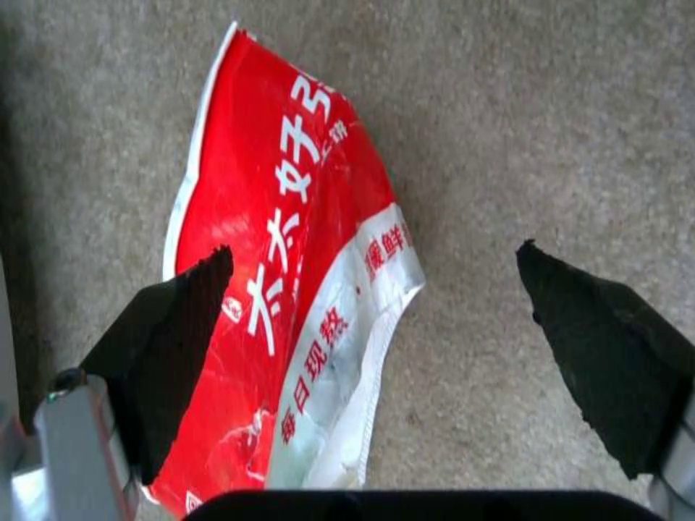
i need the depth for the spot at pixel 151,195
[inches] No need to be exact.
About 7 in
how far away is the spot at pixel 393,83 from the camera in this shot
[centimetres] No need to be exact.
About 14 cm
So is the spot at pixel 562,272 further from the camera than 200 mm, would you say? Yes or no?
No
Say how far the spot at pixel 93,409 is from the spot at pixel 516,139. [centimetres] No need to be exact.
About 15 cm
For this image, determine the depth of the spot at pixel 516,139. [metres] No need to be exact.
About 0.14 m
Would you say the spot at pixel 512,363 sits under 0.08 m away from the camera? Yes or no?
No
